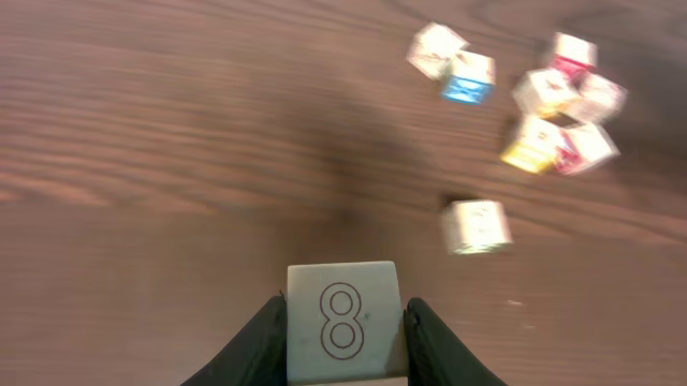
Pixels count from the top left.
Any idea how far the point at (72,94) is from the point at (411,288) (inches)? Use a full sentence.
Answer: Between the point at (72,94) and the point at (411,288), the distance is 11.9 in.
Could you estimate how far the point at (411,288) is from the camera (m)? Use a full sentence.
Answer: Relative to the camera, the point at (411,288) sits at a depth of 0.245 m.
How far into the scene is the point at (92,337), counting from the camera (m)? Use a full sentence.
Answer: From the lens, the point at (92,337) is about 0.210 m away.
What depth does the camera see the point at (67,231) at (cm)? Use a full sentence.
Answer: The point at (67,231) sits 23.3 cm from the camera.
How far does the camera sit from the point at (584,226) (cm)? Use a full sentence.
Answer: The point at (584,226) sits 28.2 cm from the camera.
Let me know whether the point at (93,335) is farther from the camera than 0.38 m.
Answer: no
